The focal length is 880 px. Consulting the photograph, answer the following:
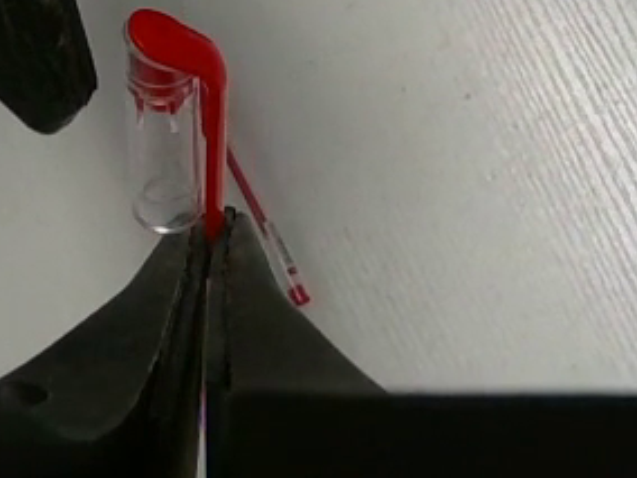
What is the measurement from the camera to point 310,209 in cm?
38.0

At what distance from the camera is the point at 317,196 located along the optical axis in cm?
38.0

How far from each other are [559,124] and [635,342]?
8.9cm

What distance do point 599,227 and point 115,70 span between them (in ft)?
0.73

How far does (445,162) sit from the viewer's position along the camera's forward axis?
0.37 metres

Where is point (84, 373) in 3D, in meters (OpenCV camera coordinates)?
(-0.022, 0.012, 0.082)

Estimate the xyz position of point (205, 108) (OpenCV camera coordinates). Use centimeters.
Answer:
(-1.5, -1.7, 11.2)

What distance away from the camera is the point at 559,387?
1.182 ft

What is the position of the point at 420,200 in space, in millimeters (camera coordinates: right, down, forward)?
(42, -16, 371)

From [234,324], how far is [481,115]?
0.942 feet

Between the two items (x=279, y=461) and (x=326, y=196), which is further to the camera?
(x=326, y=196)

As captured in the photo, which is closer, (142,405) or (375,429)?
(375,429)

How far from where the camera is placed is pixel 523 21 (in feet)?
1.19

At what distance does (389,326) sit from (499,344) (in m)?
0.04

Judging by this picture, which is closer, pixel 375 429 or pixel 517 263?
pixel 375 429

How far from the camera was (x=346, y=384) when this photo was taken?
0.08m

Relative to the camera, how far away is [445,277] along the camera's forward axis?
369 mm

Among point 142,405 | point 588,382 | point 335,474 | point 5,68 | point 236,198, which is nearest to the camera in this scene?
point 335,474

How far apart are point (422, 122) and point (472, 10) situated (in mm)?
52

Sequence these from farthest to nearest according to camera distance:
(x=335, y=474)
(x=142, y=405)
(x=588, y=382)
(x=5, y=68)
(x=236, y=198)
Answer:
(x=236, y=198), (x=588, y=382), (x=5, y=68), (x=142, y=405), (x=335, y=474)

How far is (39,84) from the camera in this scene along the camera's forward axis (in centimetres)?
10.7

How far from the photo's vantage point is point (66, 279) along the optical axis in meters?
0.40
